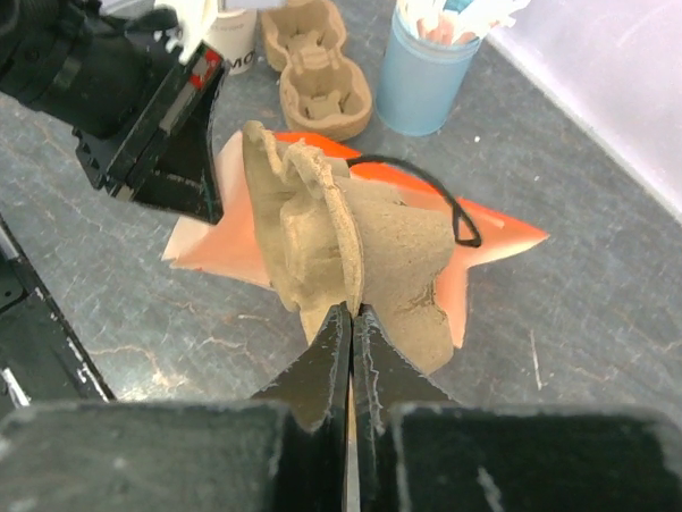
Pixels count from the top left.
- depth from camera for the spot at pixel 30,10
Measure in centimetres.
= 19.3
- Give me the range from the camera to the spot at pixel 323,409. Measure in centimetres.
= 7.2
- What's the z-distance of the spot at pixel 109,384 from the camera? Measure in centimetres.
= 50.9
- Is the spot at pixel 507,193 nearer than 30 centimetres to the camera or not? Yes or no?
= no
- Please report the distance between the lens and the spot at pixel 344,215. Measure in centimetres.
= 14.6
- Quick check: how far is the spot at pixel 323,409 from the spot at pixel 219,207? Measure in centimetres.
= 29.1
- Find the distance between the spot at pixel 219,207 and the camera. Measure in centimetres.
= 34.5
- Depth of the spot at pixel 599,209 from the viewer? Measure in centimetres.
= 65.4
